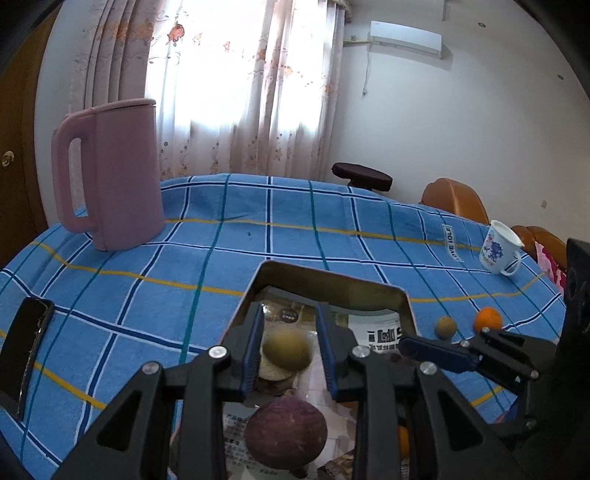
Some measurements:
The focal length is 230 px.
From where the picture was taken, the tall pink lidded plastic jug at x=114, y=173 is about nine inches away.
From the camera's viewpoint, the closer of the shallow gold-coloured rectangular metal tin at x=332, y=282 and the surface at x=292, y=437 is the surface at x=292, y=437.
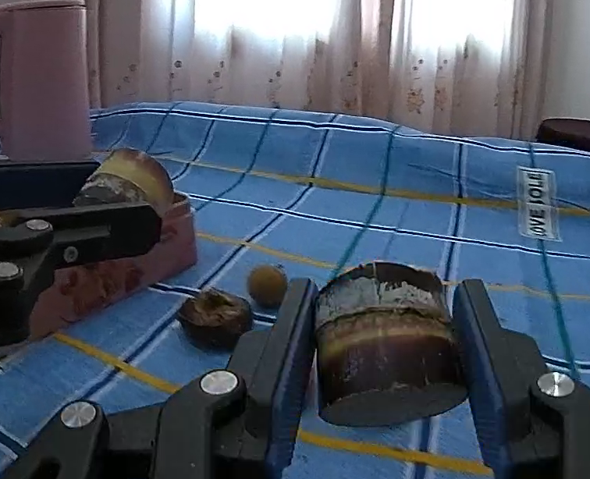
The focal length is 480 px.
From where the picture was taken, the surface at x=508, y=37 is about seventy-seven inches away.
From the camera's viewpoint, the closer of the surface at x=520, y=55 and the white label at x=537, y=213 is the white label at x=537, y=213.
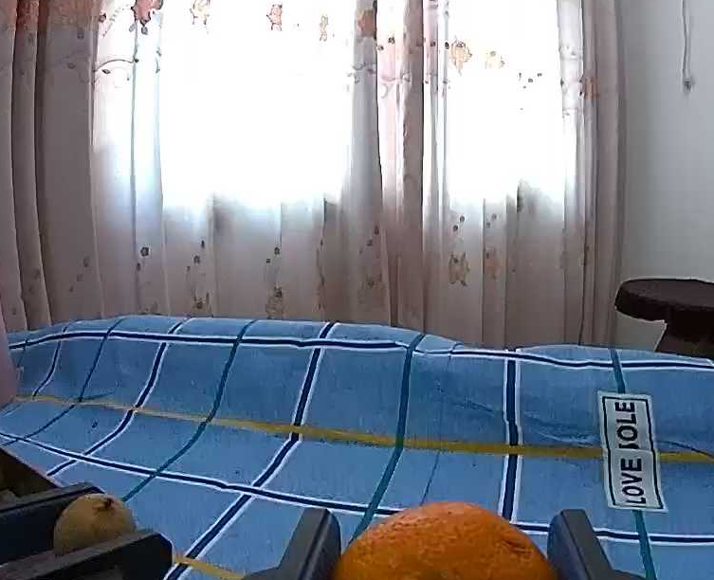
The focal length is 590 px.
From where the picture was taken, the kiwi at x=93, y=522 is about six inches away.
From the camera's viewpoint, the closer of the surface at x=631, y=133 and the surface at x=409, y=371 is the surface at x=409, y=371.
